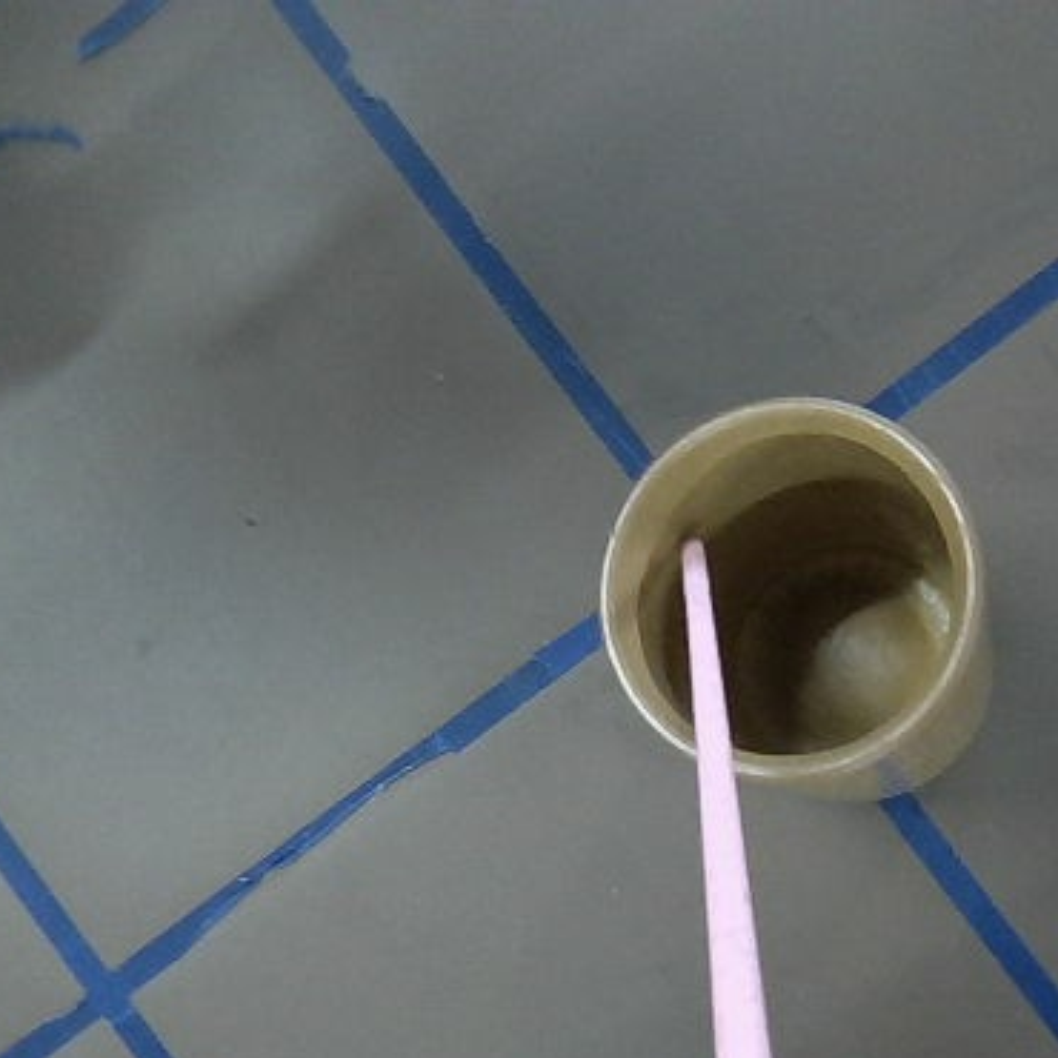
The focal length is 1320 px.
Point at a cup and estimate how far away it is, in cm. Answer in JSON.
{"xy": [842, 550], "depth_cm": 39.5}
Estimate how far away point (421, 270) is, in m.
0.419
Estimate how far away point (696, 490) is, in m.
0.319
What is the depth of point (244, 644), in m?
0.424
